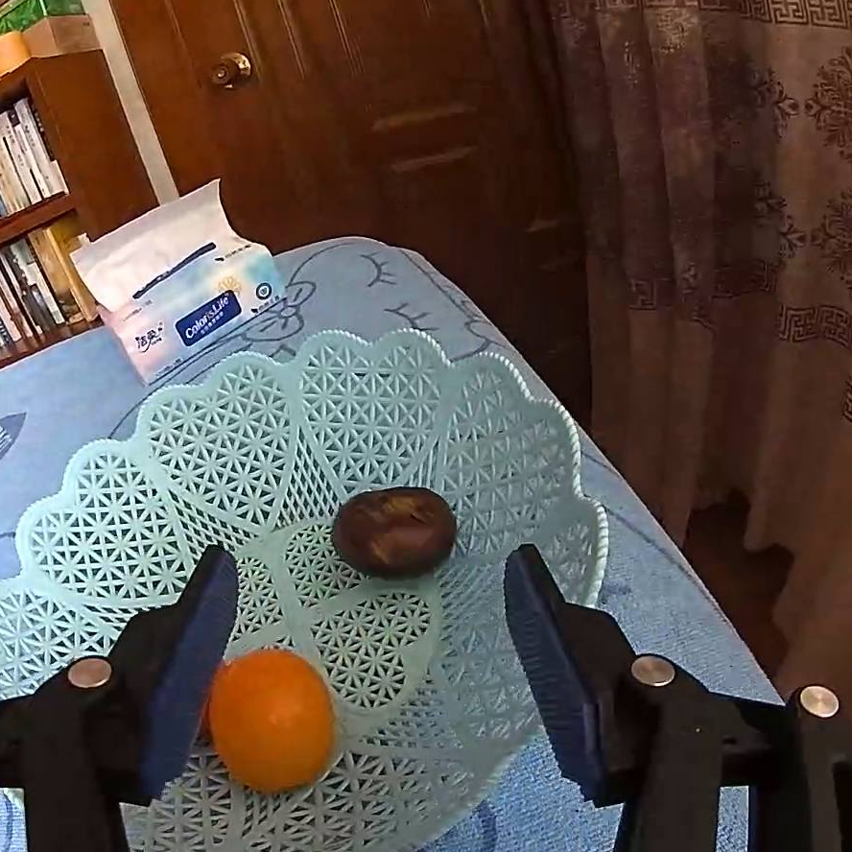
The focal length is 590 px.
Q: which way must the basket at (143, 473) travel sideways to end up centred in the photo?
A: Right
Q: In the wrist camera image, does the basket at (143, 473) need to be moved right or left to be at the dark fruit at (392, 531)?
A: Right
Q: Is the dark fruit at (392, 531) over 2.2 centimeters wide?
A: Yes
